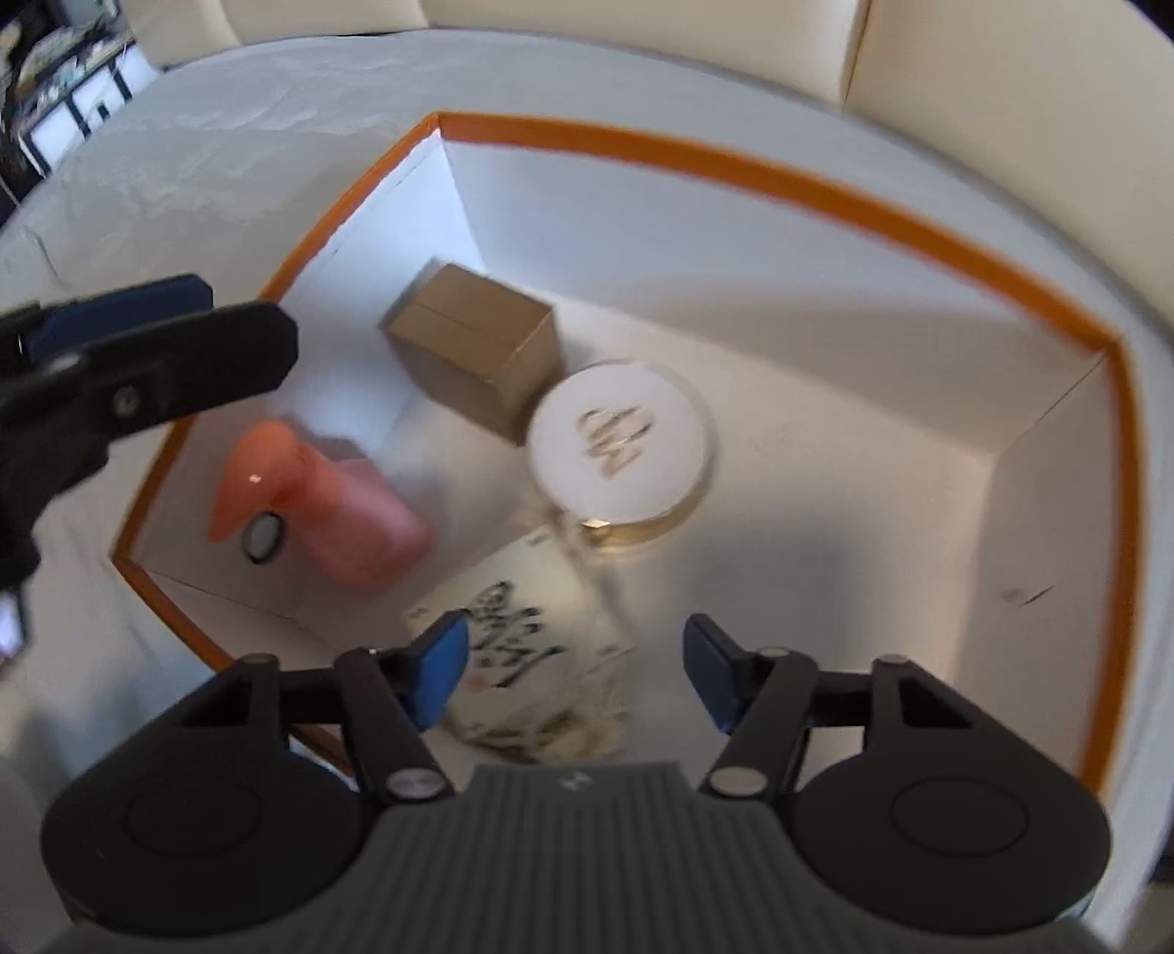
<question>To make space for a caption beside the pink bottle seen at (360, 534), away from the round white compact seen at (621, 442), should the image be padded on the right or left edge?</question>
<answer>left</answer>
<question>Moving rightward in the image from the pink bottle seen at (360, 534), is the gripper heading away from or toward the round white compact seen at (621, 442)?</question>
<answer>toward</answer>
